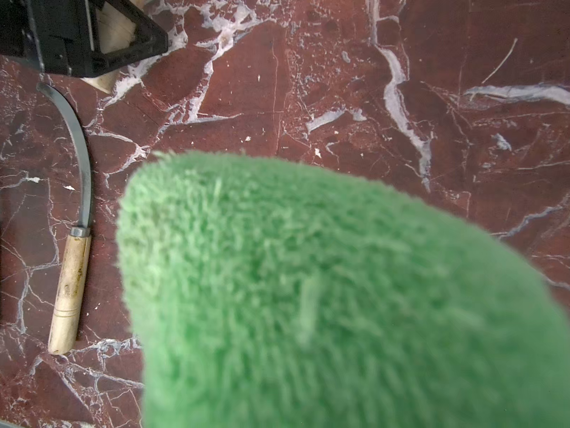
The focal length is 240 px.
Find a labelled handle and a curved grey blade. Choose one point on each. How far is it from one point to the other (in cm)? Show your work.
Labelled handle: pixel (75, 259), depth: about 25.7 cm
Curved grey blade: pixel (48, 91), depth: about 27.0 cm
Offset across the image: about 17.8 cm
Depth offset = 27.0 - 25.7 = 1.3 cm
Straight-line distance = sqrt(offset across the image^2 + depth offset^2) = sqrt(17.8^2 + 1.3^2) = 17.8 cm
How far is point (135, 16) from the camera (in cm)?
19.2
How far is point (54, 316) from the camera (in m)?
0.261
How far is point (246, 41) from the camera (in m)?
0.220
